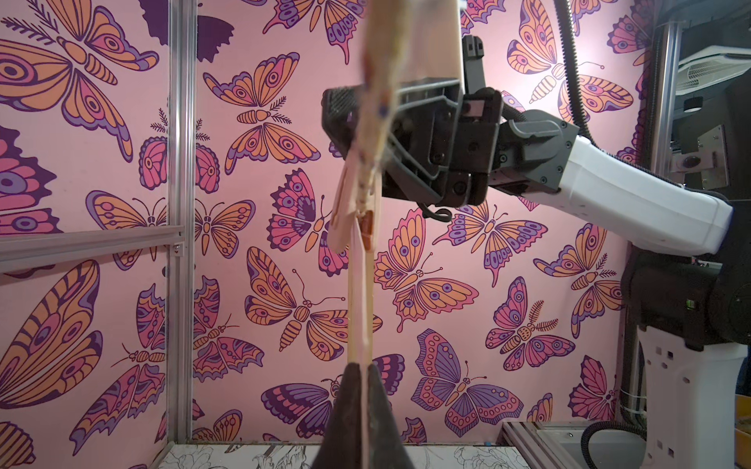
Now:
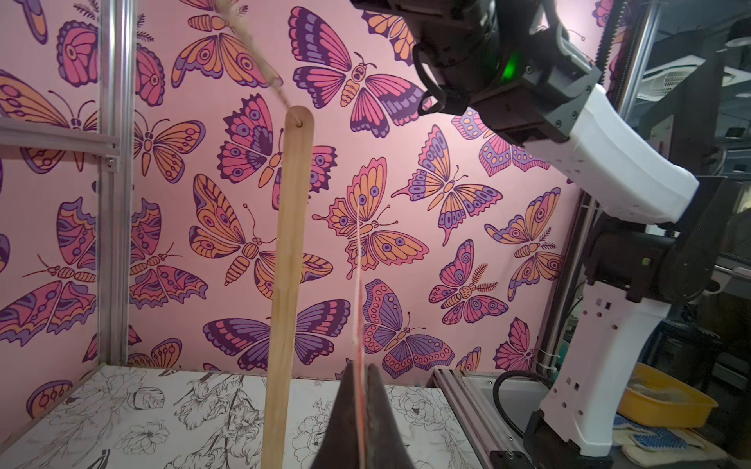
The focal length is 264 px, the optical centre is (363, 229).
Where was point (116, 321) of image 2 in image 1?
[183, 398]
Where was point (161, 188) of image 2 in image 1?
[219, 264]
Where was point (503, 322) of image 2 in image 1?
[572, 362]
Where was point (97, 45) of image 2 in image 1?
[167, 151]
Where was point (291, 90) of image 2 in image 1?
[328, 160]
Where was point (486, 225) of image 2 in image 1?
[535, 260]
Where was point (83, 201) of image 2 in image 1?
[156, 287]
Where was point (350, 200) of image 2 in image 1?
[393, 252]
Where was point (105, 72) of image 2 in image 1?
[172, 172]
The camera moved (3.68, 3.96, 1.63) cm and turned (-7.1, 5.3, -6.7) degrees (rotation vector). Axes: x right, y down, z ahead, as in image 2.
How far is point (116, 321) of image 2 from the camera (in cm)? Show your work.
In image 1: (183, 398)
Lens distortion: small, but non-square pixels can throw off triangulation
Depth by eye ≈ 54.4 cm
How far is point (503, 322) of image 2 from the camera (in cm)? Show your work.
In image 1: (572, 362)
Lens distortion: small, but non-square pixels can throw off triangulation
Depth by eye ≈ 66.5 cm
